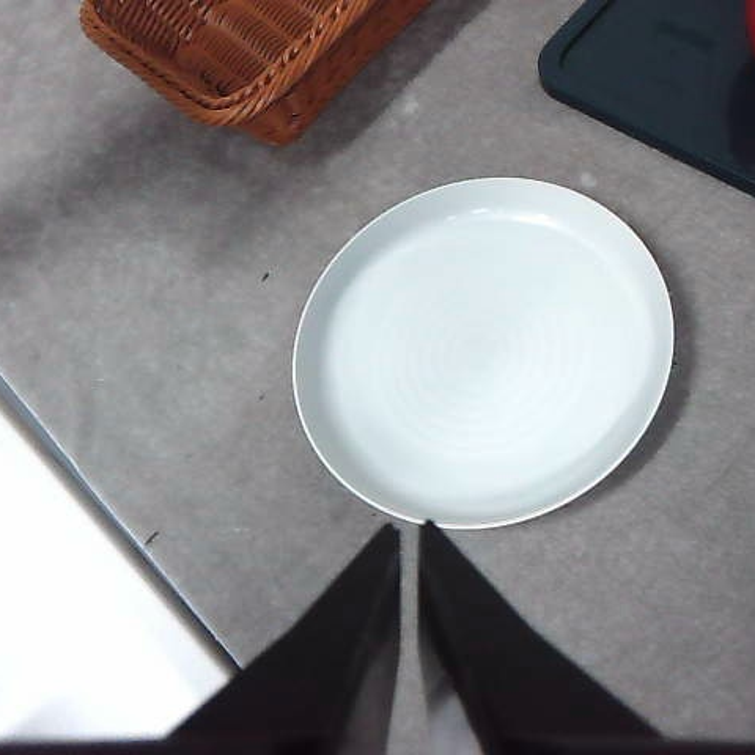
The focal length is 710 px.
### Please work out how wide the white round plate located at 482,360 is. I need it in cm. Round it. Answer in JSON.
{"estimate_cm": 18}

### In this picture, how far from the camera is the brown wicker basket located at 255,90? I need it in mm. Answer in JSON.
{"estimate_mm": 390}

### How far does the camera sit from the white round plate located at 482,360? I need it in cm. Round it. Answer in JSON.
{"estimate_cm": 35}

